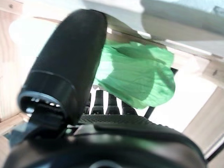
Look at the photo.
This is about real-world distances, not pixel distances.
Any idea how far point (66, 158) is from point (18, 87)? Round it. Roughly 39 centimetres in a straight line.
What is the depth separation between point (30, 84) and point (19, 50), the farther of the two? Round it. Point (19, 50) is farther by 22 centimetres.
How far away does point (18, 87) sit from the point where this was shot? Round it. 31 centimetres.
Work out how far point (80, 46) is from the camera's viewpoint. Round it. I'd estimate 6 centimetres.
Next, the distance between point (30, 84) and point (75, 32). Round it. Roughly 4 centimetres.
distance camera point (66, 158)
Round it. Estimated at 4 centimetres.
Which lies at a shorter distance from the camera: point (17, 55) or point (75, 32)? The nearer one is point (75, 32).
